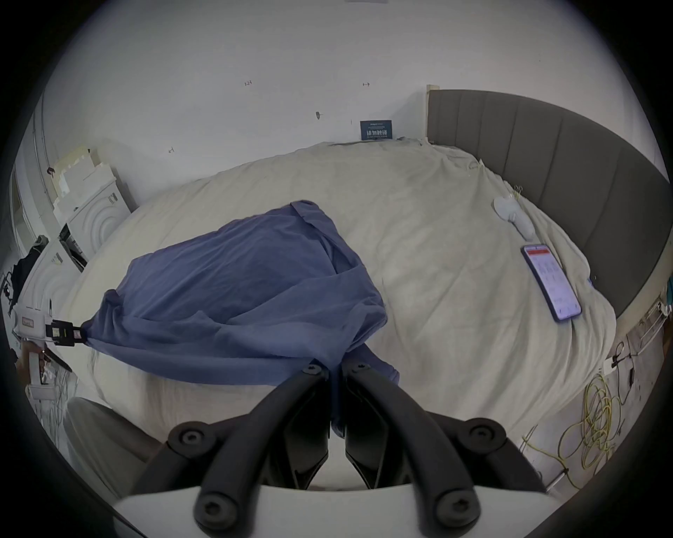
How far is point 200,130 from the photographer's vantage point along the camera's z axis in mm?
807

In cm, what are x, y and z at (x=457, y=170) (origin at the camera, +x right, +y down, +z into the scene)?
(36.3, -29.9, 48.2)

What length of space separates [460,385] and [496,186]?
0.504 meters

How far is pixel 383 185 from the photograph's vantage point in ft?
1.481

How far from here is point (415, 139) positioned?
818mm

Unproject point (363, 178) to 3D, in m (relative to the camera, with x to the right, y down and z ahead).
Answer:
(0.070, -0.243, 0.495)

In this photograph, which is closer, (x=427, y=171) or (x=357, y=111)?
(x=427, y=171)

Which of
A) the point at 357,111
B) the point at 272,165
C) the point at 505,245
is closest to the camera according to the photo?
the point at 505,245

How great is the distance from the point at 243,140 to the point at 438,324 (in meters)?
1.251

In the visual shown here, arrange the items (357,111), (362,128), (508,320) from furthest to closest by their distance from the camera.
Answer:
(362,128) > (357,111) > (508,320)

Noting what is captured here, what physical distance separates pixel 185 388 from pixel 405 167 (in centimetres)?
71.2

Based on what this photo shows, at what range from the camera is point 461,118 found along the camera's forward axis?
512 millimetres

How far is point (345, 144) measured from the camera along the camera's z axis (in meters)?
0.885

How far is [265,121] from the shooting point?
2.793ft

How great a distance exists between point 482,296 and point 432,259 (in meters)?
0.096

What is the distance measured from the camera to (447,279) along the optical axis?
259mm

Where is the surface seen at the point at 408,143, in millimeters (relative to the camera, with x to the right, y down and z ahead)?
(328, -583, 761)

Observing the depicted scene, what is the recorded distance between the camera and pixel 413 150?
2.112 ft

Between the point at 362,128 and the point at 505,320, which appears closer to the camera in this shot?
the point at 505,320

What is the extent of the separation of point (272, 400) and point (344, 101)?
3.933 feet

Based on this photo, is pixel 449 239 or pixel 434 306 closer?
pixel 434 306

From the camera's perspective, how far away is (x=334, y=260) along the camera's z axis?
0.859ft

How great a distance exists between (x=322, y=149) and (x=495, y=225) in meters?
0.836
